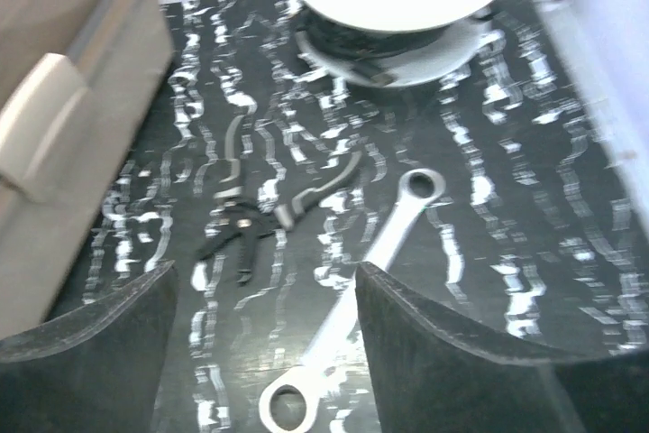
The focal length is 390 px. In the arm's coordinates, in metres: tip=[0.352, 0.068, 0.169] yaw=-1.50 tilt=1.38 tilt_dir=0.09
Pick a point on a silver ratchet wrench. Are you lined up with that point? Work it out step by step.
Silver ratchet wrench: pixel (302, 379)
Going straight down, the gripper lands at: (295, 349)
Error right in the picture ≈ 0.004 m
Error up in the picture ≈ -0.021 m
Picture right, in the arm's axes = (cos(yaw), sin(yaw)) = (cos(-1.50), sin(-1.50)) = (0.071, -0.997)
Picture up, in the arm's axes = (-sin(yaw), cos(yaw)) = (0.997, 0.071)
Move = error right · picture right + error up · picture up = 0.004 · (0.071, -0.997) + (-0.021) · (0.997, 0.071) = (-0.021, -0.005) m
Goal = tip + move = (0.352, 0.068) + (-0.021, -0.005) = (0.331, 0.063) m
Distance to move = √((-0.021)² + (-0.005)²) = 0.022 m
Lined up (within 0.02 m)? 0.022 ≥ 0.02, so no
